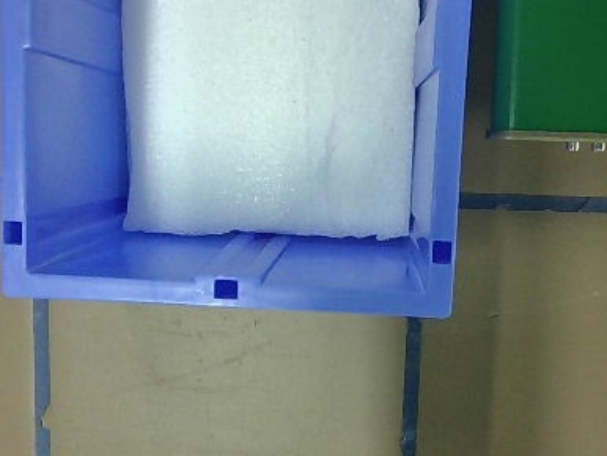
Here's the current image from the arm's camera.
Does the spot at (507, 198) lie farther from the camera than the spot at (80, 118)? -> Yes.
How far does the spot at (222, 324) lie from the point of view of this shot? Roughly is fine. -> The distance from the camera to the spot at (222, 324) is 19 inches.
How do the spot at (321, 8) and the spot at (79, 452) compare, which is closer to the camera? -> Of the two, the spot at (321, 8) and the spot at (79, 452), the one nearest the camera is the spot at (321, 8).
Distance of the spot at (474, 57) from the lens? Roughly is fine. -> The spot at (474, 57) appears at a camera distance of 17 inches.
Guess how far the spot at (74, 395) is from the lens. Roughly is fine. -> The photo places the spot at (74, 395) at a depth of 19 inches.
